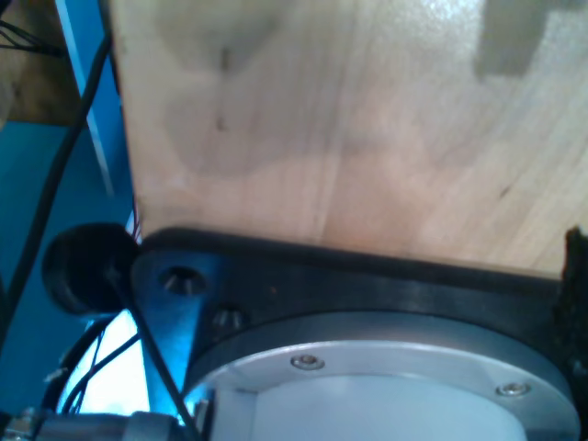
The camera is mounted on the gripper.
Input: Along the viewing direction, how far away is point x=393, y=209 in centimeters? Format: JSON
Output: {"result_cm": 10.6}
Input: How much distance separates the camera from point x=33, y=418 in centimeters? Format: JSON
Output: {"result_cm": 14.2}
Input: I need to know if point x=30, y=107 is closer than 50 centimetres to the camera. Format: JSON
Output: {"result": false}
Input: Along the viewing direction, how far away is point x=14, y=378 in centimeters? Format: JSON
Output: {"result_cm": 70.3}
